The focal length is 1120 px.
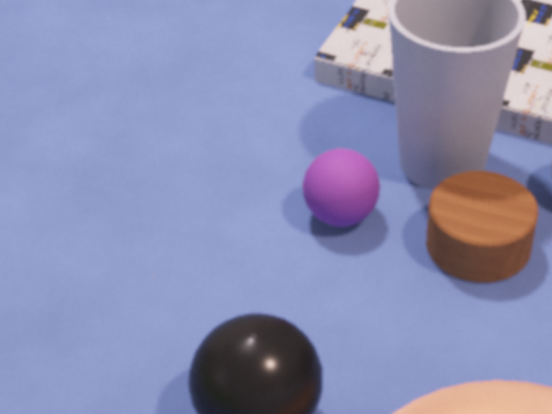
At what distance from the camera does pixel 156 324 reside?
538 millimetres

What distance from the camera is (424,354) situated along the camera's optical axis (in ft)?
1.701

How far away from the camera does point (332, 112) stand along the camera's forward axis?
25.65 inches

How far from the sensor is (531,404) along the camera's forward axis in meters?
0.480

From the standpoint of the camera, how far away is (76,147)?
0.634 metres

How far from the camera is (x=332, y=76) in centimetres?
66.6

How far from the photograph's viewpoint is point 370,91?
0.660 meters

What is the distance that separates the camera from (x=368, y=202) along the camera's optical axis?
0.562 metres

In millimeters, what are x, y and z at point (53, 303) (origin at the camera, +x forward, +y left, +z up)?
(550, 106, -46)

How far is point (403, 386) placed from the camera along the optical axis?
1.657 feet
